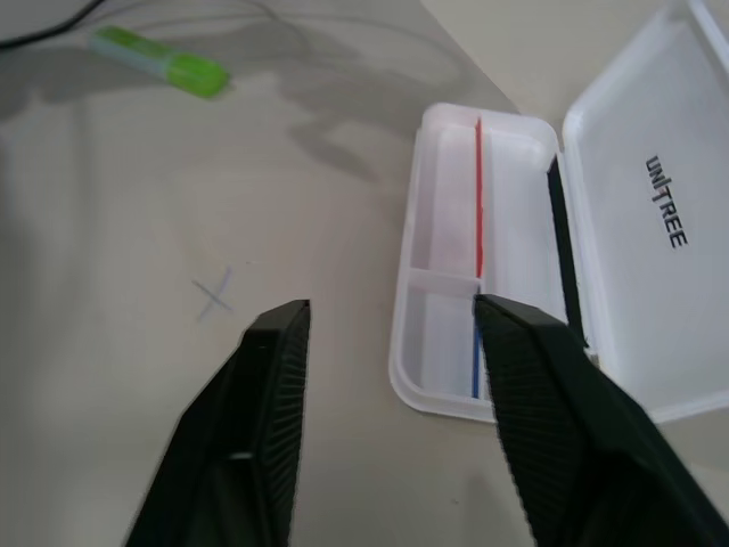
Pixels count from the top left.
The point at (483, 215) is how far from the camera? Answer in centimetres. 26.7
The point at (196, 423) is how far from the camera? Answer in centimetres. 6.6
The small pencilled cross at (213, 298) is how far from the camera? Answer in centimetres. 21.7
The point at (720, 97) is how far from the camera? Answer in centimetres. 18.9
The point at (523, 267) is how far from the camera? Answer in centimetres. 24.6
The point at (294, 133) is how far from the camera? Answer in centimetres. 29.5
